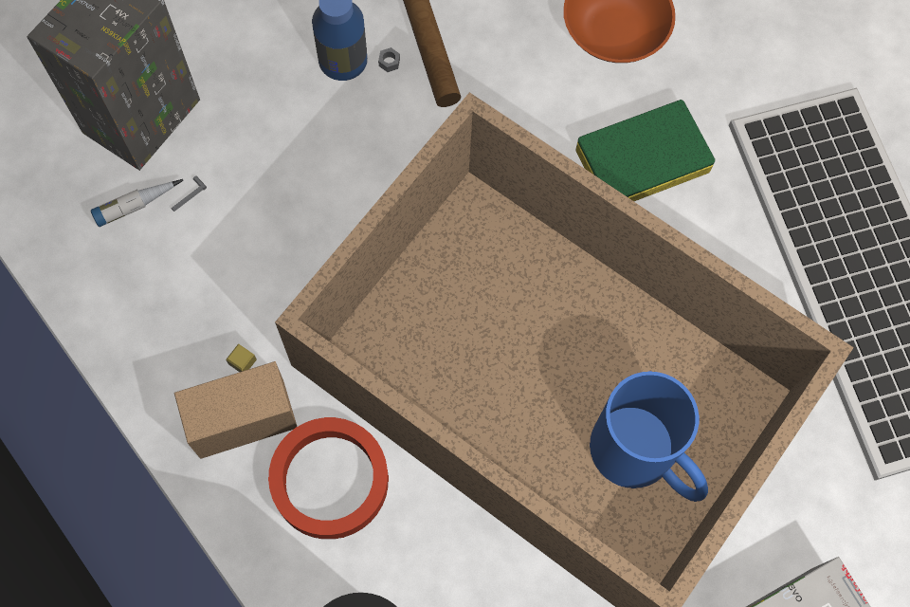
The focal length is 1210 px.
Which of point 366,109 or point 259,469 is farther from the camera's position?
point 366,109

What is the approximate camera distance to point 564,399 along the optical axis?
1.06m

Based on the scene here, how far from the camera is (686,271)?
1.01 m

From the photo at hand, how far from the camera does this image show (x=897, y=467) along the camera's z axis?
3.398 ft

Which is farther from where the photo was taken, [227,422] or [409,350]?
[409,350]

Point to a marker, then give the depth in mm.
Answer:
(129, 203), 1103 mm

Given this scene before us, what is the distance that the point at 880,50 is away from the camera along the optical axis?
1.19 meters

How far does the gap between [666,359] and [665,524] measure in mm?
147

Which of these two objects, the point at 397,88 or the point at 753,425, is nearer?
the point at 753,425

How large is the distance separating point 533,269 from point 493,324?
0.213ft

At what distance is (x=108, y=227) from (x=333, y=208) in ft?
0.68

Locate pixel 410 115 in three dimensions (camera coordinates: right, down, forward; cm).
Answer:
(-4.2, -18.0, 115.8)

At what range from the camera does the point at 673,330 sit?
3.562 feet

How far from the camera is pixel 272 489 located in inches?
39.75

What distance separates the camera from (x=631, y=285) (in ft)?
3.61

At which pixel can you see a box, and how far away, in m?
(235, 410), 0.994 m

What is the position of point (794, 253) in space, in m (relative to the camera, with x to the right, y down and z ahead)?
(0.310, -0.045, 1.101)

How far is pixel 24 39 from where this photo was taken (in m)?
1.18

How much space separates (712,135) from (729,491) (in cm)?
36.3
